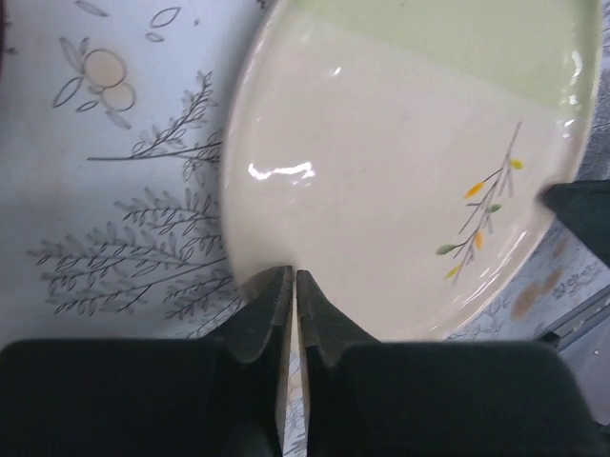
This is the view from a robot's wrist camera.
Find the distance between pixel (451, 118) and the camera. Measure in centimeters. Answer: 17.1 centimetres
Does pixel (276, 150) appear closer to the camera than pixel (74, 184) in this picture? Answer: No
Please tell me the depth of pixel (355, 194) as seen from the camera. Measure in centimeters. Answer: 16.0 centimetres
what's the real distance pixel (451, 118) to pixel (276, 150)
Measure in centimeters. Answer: 8.9 centimetres
